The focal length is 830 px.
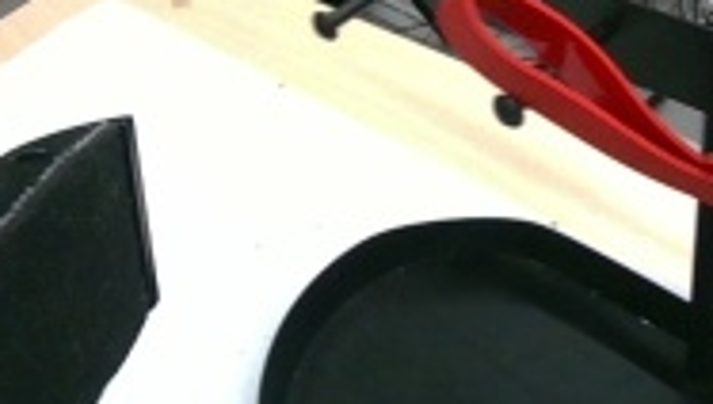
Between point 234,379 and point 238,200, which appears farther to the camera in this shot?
point 238,200

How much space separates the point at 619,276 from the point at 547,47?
0.19 m

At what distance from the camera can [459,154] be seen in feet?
1.48

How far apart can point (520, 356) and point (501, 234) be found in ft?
0.18

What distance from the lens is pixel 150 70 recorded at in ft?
1.79

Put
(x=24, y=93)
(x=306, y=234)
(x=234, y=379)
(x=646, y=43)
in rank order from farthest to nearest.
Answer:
(x=24, y=93), (x=306, y=234), (x=234, y=379), (x=646, y=43)

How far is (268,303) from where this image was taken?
1.310ft

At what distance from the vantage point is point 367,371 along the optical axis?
366 mm

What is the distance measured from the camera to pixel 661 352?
339mm

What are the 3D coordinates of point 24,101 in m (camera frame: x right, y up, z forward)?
(-0.212, 0.067, 0.556)

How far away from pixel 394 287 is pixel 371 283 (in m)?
0.01

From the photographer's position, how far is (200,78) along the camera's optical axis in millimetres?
531

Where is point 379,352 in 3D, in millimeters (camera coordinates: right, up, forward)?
(11, -65, 371)

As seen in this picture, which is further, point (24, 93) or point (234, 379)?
point (24, 93)

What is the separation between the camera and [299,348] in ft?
1.22

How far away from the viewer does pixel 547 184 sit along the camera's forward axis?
0.43 metres

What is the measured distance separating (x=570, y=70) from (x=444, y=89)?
311 mm

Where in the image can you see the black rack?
(638,62)
